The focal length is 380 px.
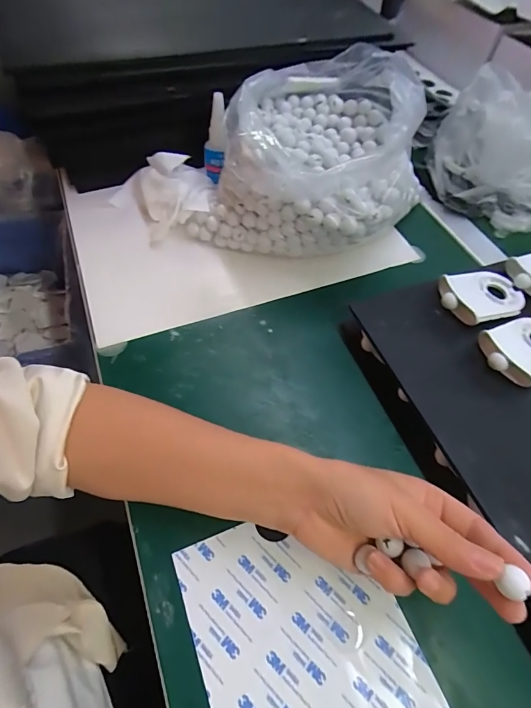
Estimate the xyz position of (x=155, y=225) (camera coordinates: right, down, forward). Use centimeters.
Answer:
(-13.4, -15.7, 46.6)

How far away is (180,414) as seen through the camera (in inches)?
11.11

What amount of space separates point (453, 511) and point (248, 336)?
232mm

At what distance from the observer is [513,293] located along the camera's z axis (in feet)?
1.282

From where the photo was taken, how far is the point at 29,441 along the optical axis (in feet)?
0.814

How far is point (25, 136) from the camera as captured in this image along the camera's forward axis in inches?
39.39

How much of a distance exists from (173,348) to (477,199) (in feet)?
1.465

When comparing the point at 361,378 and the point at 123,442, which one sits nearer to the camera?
the point at 123,442

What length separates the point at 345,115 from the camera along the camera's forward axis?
18.61 inches

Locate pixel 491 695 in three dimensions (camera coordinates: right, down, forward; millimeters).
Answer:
(145, 219, 244)

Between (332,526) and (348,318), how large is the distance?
22.9cm

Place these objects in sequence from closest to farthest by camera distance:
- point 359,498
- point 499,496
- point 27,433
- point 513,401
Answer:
point 359,498 → point 27,433 → point 499,496 → point 513,401

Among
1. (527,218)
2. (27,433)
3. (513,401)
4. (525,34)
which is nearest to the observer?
(27,433)

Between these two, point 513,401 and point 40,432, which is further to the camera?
point 513,401

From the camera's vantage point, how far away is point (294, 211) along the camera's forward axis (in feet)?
1.246

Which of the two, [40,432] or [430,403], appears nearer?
[40,432]

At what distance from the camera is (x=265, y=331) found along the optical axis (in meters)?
0.394

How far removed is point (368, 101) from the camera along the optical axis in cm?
46.5

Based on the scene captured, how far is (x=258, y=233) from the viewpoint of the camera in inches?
16.62

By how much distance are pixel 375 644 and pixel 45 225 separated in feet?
3.068

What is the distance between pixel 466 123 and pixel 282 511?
52.8 cm

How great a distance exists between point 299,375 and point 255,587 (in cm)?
17.9

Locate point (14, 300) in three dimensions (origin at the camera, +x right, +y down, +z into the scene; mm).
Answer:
(-567, -120, 858)
